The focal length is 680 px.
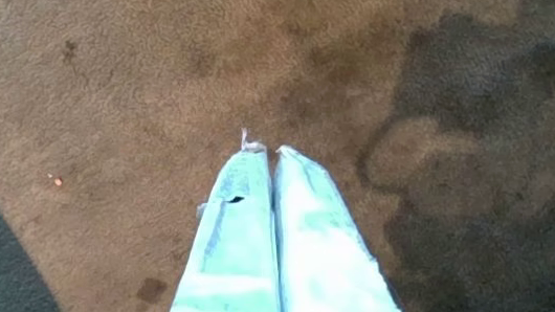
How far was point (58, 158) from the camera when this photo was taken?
0.486 m

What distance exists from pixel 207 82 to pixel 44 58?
0.384 ft

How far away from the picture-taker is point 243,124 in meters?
0.493

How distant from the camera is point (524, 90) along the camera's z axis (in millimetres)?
504

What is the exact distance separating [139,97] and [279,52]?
10.4 cm

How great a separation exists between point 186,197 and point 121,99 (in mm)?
85

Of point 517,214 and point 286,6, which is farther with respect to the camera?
point 517,214

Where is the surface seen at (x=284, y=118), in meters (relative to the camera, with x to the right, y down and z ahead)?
(0.003, -0.026, 0.495)

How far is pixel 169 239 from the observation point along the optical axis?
503mm

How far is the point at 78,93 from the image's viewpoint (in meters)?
0.480

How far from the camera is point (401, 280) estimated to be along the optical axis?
0.522m

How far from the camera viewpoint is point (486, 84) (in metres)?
0.502

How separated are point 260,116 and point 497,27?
0.572 ft

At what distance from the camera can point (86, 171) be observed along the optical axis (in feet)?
1.606

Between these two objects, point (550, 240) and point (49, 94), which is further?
point (550, 240)

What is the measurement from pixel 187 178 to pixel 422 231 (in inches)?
7.02

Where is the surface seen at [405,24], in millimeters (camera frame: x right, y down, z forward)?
(87, -90, 490)

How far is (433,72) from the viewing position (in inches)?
19.58

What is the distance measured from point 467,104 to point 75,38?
11.05 inches

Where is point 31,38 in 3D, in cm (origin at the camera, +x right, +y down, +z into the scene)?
(-17.4, -8.3, 47.1)
